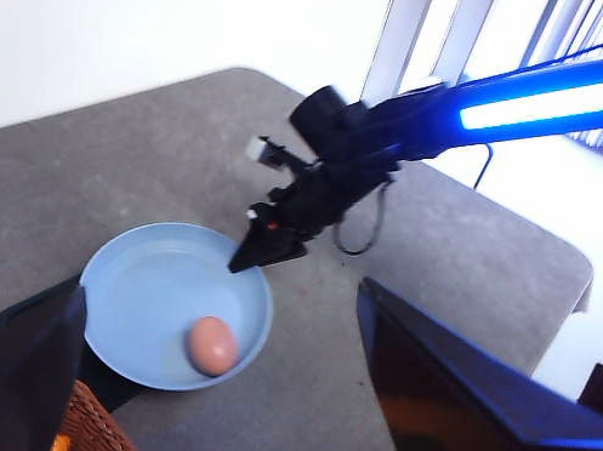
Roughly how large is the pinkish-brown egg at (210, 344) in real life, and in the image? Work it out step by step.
Real span ≈ 6.1 cm
Opposite edges: (198, 320), (224, 372)
Span in the image = √((224 − 198)² + (372 − 320)²) = 58 px
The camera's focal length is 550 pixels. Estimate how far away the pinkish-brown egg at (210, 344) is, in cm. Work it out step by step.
Depth = focal length × real span / span in the image = 550 × 6.1 / 58 = 57.8 cm
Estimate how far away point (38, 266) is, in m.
0.67
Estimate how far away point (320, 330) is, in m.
0.66
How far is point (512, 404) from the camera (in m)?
0.07
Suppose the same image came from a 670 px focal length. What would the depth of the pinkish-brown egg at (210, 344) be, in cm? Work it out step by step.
Depth = focal length × real span / span in the image = 670 × 6.1 / 58 = 70.5 cm
